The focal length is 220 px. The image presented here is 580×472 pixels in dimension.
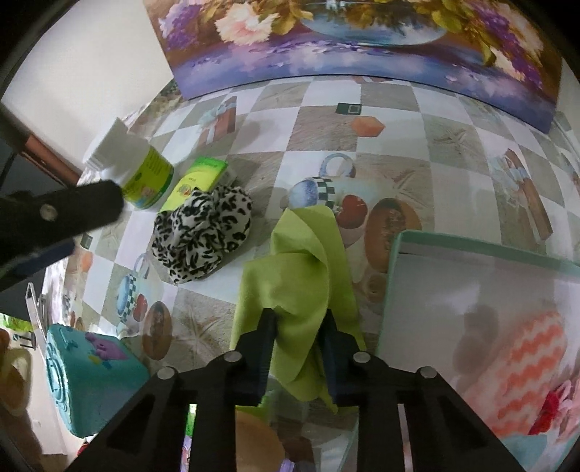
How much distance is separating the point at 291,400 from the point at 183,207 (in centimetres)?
14.1

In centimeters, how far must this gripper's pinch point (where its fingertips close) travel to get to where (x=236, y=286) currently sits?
5.0

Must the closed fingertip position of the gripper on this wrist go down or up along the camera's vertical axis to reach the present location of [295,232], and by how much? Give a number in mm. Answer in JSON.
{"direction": "up", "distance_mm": 50}

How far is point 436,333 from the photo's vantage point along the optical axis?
0.107 metres

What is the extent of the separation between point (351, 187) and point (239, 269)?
0.101 metres

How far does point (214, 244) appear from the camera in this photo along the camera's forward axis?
0.140 metres

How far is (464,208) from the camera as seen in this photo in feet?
0.412

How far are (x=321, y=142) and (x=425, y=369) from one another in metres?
0.179

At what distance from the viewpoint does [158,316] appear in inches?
6.42

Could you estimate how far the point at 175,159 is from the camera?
22.4cm

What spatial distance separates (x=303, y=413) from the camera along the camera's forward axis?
116mm

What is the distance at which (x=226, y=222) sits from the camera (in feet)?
0.467

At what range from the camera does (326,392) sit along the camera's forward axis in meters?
0.112

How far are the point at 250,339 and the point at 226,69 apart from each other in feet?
1.126

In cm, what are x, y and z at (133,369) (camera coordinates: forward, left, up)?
(13.3, 13.4, -9.5)

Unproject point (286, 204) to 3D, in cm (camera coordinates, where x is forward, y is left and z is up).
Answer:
(16.3, 0.5, 3.8)

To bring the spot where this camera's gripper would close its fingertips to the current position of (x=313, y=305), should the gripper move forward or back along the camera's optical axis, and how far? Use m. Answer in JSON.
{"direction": "back", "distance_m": 0.022}

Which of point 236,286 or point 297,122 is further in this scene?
point 297,122

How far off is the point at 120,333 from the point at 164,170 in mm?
172

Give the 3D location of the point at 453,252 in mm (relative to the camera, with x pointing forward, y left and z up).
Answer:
(108, -95, 2)

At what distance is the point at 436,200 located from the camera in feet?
0.438

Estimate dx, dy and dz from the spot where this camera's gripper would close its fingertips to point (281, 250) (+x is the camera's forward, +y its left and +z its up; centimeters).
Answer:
(0.6, 0.8, 4.0)

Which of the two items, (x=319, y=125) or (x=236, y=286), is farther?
(x=319, y=125)

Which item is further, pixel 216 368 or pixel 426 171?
pixel 426 171

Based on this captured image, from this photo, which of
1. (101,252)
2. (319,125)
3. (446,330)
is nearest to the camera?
(446,330)

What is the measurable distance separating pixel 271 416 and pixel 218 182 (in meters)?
0.180

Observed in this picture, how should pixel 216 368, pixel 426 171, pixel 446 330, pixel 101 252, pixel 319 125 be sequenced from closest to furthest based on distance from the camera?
pixel 216 368, pixel 446 330, pixel 426 171, pixel 319 125, pixel 101 252
